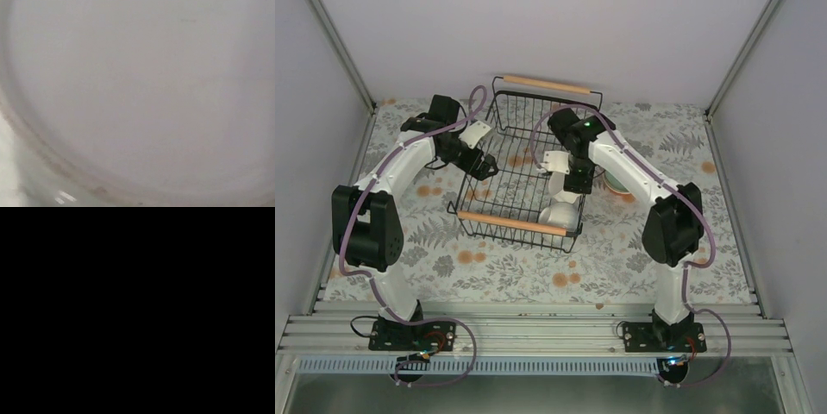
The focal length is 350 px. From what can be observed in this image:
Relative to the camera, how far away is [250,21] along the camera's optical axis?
0.373ft

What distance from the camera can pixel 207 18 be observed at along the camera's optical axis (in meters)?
0.11

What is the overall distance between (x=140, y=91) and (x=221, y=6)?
43 mm

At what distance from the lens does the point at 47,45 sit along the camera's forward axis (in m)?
0.10

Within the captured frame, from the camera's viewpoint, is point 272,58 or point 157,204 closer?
point 157,204

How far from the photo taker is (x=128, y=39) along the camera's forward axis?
105mm

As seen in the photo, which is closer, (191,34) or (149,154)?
(149,154)

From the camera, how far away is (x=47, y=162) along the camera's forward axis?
7.9 cm

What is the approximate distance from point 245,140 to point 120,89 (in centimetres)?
3.6

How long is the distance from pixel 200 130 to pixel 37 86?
0.144 feet

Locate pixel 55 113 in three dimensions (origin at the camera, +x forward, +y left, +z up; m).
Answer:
(0.089, 0.021, -0.003)

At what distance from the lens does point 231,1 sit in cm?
11.7

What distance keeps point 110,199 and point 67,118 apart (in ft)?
0.08

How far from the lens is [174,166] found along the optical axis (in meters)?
0.09

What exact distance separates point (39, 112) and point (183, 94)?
0.04 m

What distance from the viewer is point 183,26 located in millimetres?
111

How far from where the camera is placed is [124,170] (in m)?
0.08

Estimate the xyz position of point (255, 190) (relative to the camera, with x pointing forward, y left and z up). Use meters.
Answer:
(0.083, -0.029, -0.021)

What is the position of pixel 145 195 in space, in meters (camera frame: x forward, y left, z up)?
(0.080, -0.002, -0.021)
